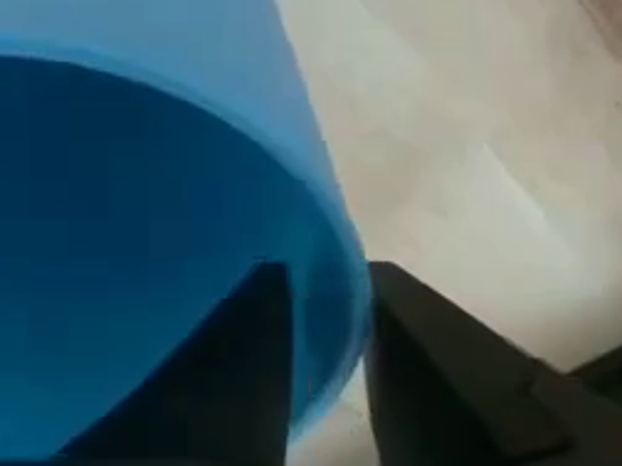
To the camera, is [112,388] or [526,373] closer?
[526,373]

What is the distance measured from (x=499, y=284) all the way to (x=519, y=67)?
0.256 ft

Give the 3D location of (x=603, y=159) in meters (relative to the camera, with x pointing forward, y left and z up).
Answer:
(0.221, -0.079, 0.020)

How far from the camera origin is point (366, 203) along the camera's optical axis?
0.223 m

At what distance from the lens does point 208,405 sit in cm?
6.8

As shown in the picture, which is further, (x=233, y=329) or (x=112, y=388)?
(x=112, y=388)

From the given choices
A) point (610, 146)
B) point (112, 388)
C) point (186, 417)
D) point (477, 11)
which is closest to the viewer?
point (186, 417)

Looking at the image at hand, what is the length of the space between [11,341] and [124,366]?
0.060ft

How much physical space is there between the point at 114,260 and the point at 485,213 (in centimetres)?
12.2

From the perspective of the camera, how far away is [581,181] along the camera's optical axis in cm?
22.5

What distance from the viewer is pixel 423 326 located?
8.5 cm

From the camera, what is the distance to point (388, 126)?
20.5 cm

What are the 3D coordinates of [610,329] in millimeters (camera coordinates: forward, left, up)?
(272, -98, -31)

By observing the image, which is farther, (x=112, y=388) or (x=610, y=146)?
(x=610, y=146)

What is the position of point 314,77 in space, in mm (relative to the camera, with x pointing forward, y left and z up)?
(193, -1, 38)

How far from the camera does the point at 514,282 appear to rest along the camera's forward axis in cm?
25.1

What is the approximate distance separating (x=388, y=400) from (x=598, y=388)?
0.203 m

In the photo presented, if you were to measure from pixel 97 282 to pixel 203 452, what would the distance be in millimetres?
83

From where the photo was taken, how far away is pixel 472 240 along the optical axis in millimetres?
237

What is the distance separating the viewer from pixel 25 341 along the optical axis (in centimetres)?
12.6

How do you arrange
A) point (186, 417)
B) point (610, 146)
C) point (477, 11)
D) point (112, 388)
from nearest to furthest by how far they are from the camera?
1. point (186, 417)
2. point (112, 388)
3. point (477, 11)
4. point (610, 146)

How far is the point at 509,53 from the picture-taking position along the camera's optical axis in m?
0.194

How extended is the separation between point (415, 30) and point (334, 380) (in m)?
0.115
